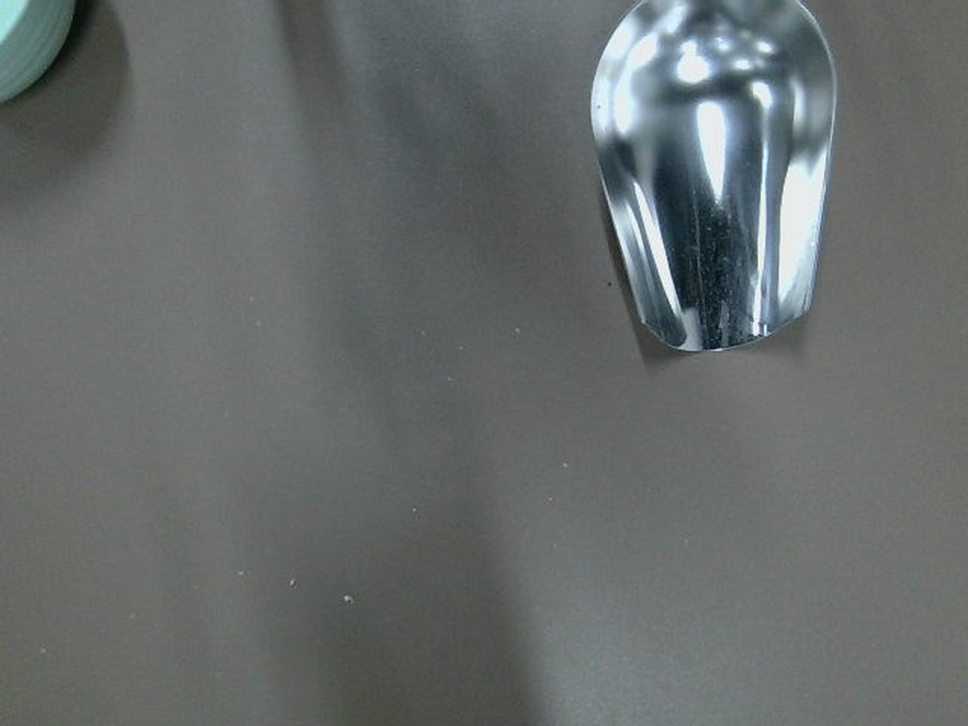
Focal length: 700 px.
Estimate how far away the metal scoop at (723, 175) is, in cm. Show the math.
True size ~ 8.8 cm
Opposite edges: (602, 175), (826, 175)
Size in the image = 826 - 602 = 224 px
Depth = focal length * true size / size in the image = 700 * 8.8 / 224 = 27.5 cm
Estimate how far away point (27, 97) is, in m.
0.34
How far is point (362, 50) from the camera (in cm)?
32.9
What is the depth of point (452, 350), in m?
0.32
